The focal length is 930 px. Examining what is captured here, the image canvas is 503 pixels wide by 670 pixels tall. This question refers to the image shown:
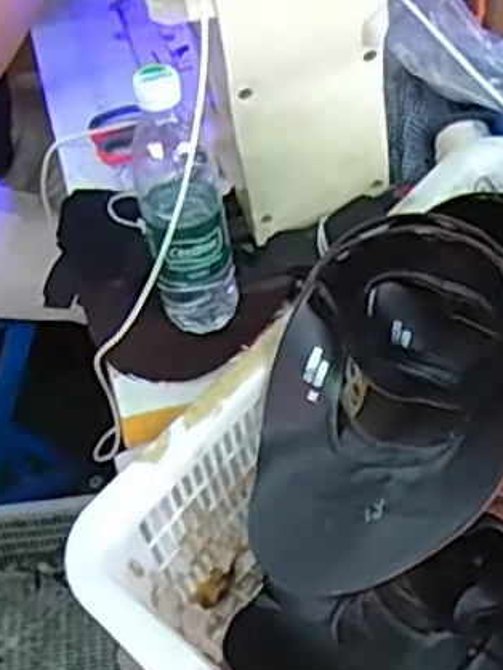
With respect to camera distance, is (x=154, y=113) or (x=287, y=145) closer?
(x=154, y=113)

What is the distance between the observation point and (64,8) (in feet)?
3.990

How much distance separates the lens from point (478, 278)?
584 mm

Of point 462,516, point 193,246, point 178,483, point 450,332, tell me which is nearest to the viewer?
point 462,516

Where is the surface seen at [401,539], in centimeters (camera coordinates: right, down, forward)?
(7.9, 10.8, 48.6)

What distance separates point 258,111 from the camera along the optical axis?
769 millimetres

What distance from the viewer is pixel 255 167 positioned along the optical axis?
2.641 feet

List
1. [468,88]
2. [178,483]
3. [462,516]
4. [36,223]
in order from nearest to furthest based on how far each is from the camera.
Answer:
1. [462,516]
2. [178,483]
3. [468,88]
4. [36,223]

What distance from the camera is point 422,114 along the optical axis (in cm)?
87.4

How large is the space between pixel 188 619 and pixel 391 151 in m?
0.477

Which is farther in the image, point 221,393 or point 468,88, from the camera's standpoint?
point 468,88

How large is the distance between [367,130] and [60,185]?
37.0 centimetres

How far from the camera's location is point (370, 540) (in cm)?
49.7

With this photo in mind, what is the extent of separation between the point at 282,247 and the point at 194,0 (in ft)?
0.848

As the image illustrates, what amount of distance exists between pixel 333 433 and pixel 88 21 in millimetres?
850

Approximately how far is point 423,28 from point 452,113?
0.086 metres

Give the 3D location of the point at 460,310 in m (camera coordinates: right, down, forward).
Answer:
(0.140, -0.016, 0.622)

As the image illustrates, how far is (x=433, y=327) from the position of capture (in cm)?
62.2

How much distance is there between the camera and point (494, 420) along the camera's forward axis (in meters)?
0.508

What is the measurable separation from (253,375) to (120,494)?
0.110 m

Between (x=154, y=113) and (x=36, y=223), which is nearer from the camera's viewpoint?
(x=154, y=113)

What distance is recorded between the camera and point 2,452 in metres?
1.473

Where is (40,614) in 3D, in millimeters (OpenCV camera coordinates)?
(-322, 427, 1398)
